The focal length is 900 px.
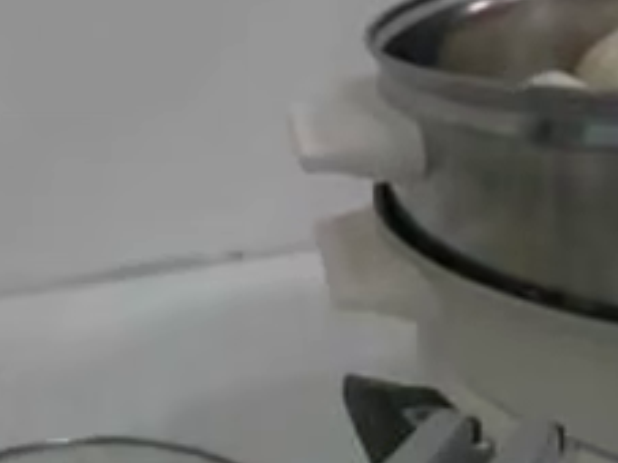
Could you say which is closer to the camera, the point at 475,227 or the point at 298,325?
the point at 475,227

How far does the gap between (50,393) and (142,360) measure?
0.212 ft

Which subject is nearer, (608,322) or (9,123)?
(608,322)

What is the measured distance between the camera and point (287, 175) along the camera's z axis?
701 mm

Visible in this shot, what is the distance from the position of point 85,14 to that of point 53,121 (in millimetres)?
85

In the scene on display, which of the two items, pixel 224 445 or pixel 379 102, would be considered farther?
pixel 224 445

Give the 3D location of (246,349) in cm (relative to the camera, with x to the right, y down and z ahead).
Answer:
(-4.3, 7.7, 59.2)

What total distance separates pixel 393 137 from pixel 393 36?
9.1 centimetres

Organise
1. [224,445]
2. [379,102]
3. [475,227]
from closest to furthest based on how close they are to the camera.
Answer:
[475,227], [379,102], [224,445]

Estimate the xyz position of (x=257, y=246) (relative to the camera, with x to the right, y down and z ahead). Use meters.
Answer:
(-0.043, 0.012, 0.719)

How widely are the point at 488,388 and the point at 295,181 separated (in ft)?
1.194

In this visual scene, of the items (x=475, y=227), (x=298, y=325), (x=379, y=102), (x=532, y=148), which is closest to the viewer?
(x=532, y=148)

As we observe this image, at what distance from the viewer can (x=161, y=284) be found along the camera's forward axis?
0.693m

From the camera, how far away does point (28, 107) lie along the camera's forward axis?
0.653 m

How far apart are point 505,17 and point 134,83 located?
0.288 m

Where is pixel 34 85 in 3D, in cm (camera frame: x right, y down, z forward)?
(-20.7, -11.0, 64.7)

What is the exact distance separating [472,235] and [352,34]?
1.201ft

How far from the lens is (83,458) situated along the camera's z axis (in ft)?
1.598

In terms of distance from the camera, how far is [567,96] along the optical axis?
0.908 ft

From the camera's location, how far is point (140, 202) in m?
0.693

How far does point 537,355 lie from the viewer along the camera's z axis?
0.331 metres

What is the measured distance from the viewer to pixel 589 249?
0.296 m

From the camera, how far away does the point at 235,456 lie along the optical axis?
492 millimetres
